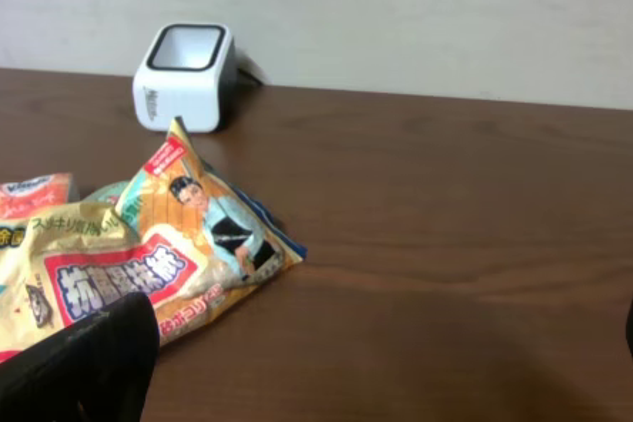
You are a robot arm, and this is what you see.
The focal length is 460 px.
Whether the small white box located at (183, 87) is to the gripper's right. True or false? -> False.
The snack bag located at (47, 191) sideways from the fingers: how far? [cm] -> Left 25.3 cm.
20 cm forward along the gripper axis — would that still leave it short of the small white box located at (183, 87)? True or false? -> True.
